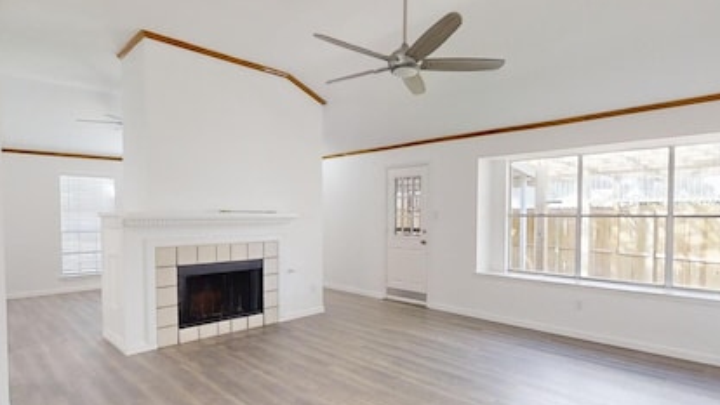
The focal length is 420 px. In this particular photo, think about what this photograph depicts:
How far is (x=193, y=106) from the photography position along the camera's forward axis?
15.0ft

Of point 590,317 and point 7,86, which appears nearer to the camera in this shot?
point 590,317

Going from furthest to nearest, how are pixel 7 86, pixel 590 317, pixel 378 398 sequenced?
pixel 7 86 → pixel 590 317 → pixel 378 398

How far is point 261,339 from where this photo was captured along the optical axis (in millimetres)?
4442

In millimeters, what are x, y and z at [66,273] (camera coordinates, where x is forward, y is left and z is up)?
(7299, 4854, -1225)

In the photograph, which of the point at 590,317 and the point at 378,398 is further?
the point at 590,317

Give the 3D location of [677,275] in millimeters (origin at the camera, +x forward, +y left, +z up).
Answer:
(4059, -3287, -761)

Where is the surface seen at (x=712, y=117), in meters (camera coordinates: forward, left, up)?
(3.64, -3.22, 0.77)

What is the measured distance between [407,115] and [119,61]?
338 cm

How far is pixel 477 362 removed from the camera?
3.62 meters

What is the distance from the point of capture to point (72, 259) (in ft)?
24.3

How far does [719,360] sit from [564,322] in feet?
4.55

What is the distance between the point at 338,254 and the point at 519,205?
3.36m

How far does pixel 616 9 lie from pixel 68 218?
8.31 metres

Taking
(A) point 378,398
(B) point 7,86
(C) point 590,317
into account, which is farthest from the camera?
(B) point 7,86

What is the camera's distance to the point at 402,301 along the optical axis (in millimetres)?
6328

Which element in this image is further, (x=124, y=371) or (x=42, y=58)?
(x=42, y=58)

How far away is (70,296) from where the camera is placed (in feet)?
22.5

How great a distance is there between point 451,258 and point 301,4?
3.65 metres

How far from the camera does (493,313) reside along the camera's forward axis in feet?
17.0

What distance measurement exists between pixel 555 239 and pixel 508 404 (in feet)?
9.36

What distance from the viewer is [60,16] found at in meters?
3.97

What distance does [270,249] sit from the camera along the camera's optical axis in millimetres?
5144
